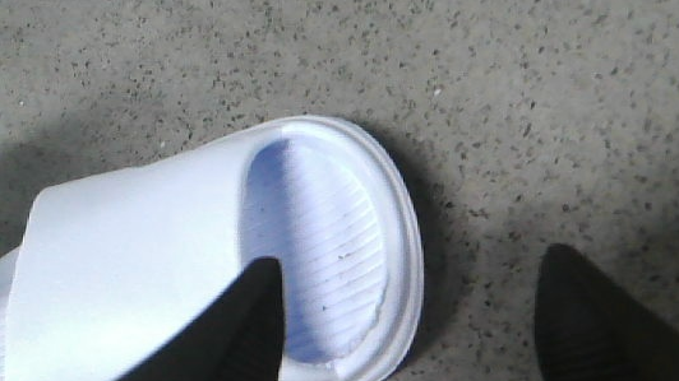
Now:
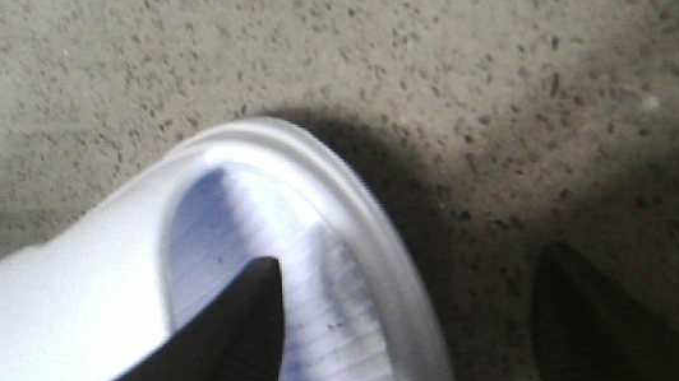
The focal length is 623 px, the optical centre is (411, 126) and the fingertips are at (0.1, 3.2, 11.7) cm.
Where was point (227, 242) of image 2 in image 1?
[277, 194]
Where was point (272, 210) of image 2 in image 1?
[317, 176]
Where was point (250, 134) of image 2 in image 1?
[319, 120]
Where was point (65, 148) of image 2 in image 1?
[143, 122]
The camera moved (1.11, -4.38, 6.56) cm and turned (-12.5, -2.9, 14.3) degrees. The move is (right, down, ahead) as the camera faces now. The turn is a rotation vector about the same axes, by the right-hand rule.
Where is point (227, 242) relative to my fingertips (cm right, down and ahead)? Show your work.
Match in image 1: (277, 194)
Lens distortion: small
Corrected for the turn = (277, 194) rotated by (12.5, 2.9, -14.3) degrees = (314, 86)
Disparity in y = 86 − 242 = -156 px
Pixels from centre = 86 − 126 = -40 px
Depth = (focal length × move down − pixels from centre × move ahead) ÷ disparity = (623 × (-4.38) − (-40) × 6.56) ÷ (-156) = (-2728.74 − (-262.4)) ÷ (-156) = -2466.34 ÷ (-156) = 15.8 cm
Right of the camera = (x − centre x) × depth ÷ focal length = (227 − 411) × 15.8 ÷ 623 = -4.7 cm
Down from the camera = (y − centre y) × depth ÷ focal length = (242 − 126) × 15.8 ÷ 623 = 2.9 cm
From the fingertips = (right, down, depth) − fingertips = (-4.7, 2.9, 15.8) − (0.1, 3.2, 11.7) = (-4.8, -0.3, 4.1) cm
Between the fingers? no
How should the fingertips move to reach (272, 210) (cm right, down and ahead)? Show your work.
Match in image 1: (317, 176)
Lens distortion: small
Corrected for the turn = (317, 176) rotated by (12.5, 2.9, -14.3) degrees = (347, 59)
Disparity in y = 59 − 210 = -151 px
Pixels from centre = 59 − 126 = -67 px
Depth = (focal length × move down − pixels from centre × move ahead) ÷ disparity = (623 × (-4.38) − (-67) × 6.56) ÷ (-151) = (-2728.74 − (-439.52)) ÷ (-151) = -2289.22 ÷ (-151) = 15.2 cm
Right of the camera = (x − centre x) × depth ÷ focal length = (272 − 411) × 15.2 ÷ 623 = -3.4 cm
Down from the camera = (y − centre y) × depth ÷ focal length = (210 − 126) × 15.2 ÷ 623 = 2.0 cm
From the fingertips = (right, down, depth) − fingertips = (-3.4, 2.0, 15.2) − (0.1, 3.2, 11.7) = (-3.5, -1.2, 3.5) cm
Between the fingers? no
